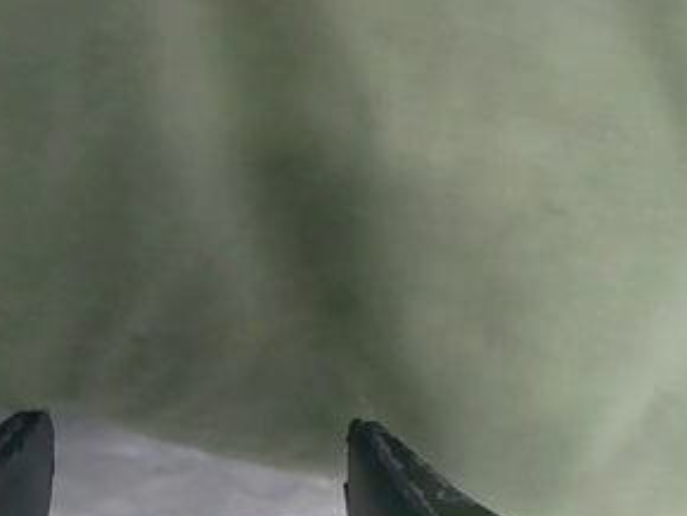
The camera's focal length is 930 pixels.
How far from the camera would you say pixel <451, 313> is in centimetres? Spell it out. Fourteen centimetres.
What is the depth value of pixel <335, 69> in centimetres? Spell it out. Eleven centimetres.
What's the distance from my viewpoint to pixel <564, 315> in centimetres? Spell it out. Fifteen centimetres.
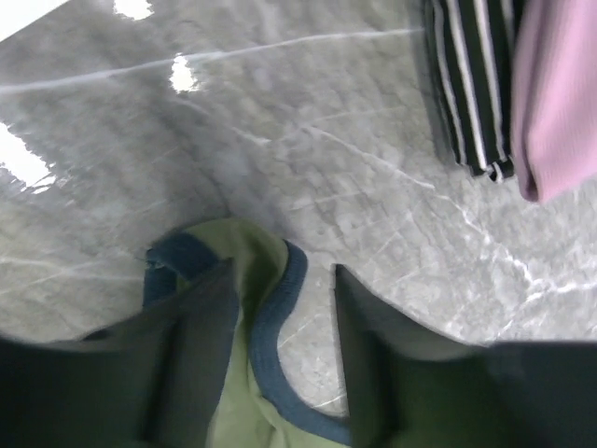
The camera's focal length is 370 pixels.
How far from the camera would you say pixel <583, 174> is in centimetres? Spell it out. Sixteen centimetres.
What is the depth value of pixel <68, 48> in centimetres? Spell it out. Thirteen centimetres.
What's the distance from my viewpoint to pixel <317, 259> in centimetres? Spell it out. Twenty centimetres.
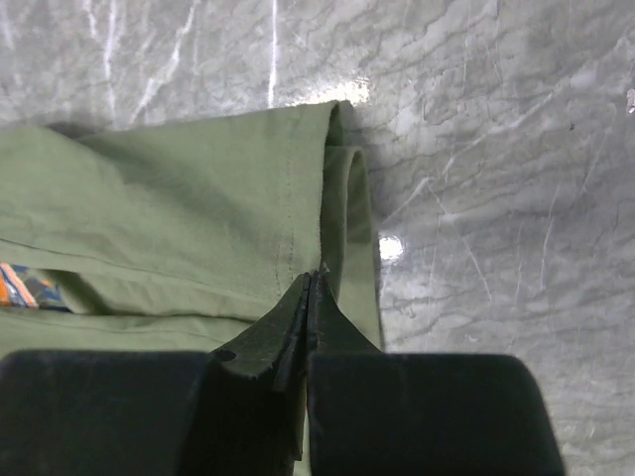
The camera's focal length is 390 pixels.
How far from the camera would you say pixel <438, 69> is in centimetres? Spell it out. Seventeen centimetres.
What is the depth value of pixel <466, 35> in centimetres? Spell it out. Sixteen centimetres.
What's the distance from my viewpoint to pixel <482, 132> in centimetres? Spell it out. Seventeen centimetres.
